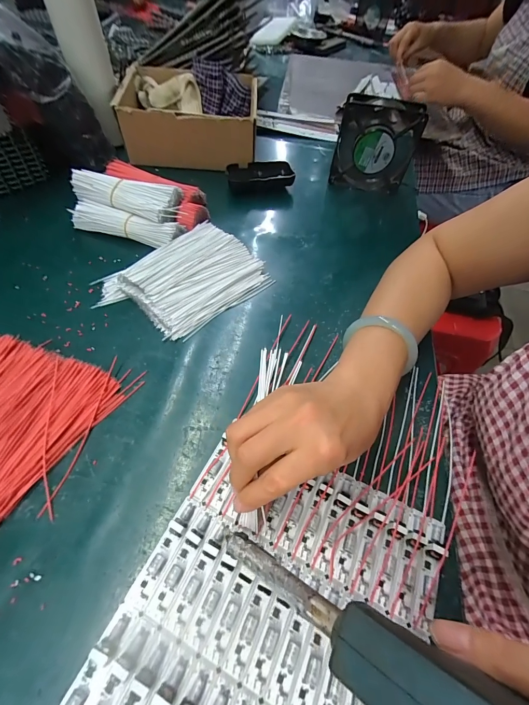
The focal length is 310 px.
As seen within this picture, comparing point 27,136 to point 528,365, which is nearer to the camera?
point 528,365

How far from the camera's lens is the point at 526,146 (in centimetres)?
74.1

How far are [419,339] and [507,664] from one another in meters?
0.241

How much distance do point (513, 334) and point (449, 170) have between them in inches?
18.31

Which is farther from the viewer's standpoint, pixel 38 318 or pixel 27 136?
pixel 27 136

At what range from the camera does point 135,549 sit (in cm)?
22.7

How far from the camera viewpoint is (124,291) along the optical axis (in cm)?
36.5

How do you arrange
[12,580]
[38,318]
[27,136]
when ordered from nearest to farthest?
[12,580] < [38,318] < [27,136]

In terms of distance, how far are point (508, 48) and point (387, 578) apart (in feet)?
3.560

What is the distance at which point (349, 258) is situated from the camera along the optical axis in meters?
0.432

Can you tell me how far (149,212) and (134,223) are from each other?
0.026 meters

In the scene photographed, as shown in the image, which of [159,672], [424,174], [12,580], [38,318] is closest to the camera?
[159,672]

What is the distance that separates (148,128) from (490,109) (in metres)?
0.762

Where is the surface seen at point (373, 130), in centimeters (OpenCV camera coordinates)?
(16.2, -33.0, 45.8)

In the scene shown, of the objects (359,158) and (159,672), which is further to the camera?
(359,158)

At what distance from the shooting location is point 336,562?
8.99 inches

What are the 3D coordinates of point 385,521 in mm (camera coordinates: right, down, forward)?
(92, 129, 236)

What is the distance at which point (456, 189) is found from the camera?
32.95 inches

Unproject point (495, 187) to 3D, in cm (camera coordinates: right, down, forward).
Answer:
(61.6, -44.1, 82.2)

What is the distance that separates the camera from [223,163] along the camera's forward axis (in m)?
0.602

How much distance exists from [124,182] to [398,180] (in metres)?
0.431

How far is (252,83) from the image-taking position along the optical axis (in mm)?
558

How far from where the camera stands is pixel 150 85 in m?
0.569
